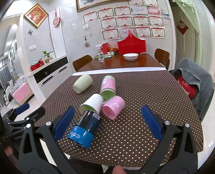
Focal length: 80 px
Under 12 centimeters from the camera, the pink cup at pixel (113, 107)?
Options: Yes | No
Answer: No
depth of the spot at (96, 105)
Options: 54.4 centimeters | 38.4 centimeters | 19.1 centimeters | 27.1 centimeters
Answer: 27.1 centimeters
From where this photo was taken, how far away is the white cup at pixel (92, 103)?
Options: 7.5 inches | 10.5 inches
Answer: 10.5 inches
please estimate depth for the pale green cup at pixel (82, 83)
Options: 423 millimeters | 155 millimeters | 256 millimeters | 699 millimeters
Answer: 423 millimeters
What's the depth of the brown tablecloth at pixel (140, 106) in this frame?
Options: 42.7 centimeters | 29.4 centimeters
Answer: 29.4 centimeters
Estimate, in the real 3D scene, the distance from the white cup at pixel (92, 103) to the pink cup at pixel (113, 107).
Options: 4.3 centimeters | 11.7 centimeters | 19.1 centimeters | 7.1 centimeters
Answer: 7.1 centimeters
